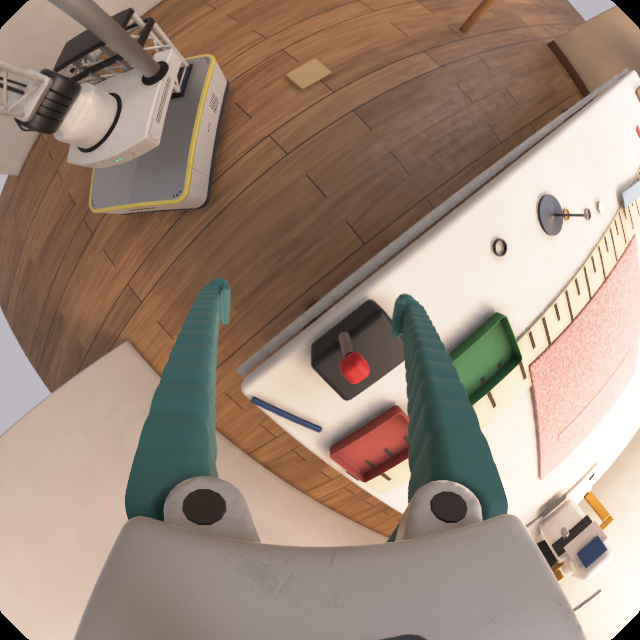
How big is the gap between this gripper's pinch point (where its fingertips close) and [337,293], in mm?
165

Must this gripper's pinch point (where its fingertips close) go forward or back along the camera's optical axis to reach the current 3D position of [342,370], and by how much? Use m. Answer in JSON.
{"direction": "back", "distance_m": 0.051}

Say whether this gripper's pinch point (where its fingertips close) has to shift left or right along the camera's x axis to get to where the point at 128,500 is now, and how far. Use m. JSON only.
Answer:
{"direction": "left", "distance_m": 0.035}

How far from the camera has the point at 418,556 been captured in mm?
27

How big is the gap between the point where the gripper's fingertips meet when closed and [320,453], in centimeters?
36.7

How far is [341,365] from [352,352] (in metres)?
0.019

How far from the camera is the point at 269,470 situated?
4.779 ft

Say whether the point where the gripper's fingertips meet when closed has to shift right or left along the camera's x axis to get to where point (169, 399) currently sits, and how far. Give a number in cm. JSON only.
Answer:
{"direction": "left", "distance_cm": 4.4}

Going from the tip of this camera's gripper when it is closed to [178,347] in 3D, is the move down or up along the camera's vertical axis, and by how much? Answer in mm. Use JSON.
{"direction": "down", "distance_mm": 32}

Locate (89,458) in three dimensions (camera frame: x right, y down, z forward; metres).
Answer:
(-0.857, 0.515, 0.599)

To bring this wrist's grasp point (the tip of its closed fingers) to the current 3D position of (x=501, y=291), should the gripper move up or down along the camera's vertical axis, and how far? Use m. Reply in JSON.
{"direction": "up", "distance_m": 0.037}

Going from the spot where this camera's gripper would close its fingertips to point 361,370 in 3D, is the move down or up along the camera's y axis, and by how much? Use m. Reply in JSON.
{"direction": "down", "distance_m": 0.067}

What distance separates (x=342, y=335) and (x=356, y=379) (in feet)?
0.299

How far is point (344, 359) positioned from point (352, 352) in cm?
1.2

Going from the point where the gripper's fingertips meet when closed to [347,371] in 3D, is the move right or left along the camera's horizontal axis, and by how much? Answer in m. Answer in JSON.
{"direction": "right", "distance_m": 0.036}

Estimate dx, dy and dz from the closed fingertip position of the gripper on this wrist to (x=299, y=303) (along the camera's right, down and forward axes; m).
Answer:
(-0.082, -0.055, 0.847)

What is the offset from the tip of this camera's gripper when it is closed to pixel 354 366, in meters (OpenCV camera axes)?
(0.042, 0.063, -0.055)

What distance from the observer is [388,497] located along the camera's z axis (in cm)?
57.3

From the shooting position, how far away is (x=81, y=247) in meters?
1.002

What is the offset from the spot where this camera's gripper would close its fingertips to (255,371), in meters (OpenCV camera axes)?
(-0.111, 0.114, 0.165)
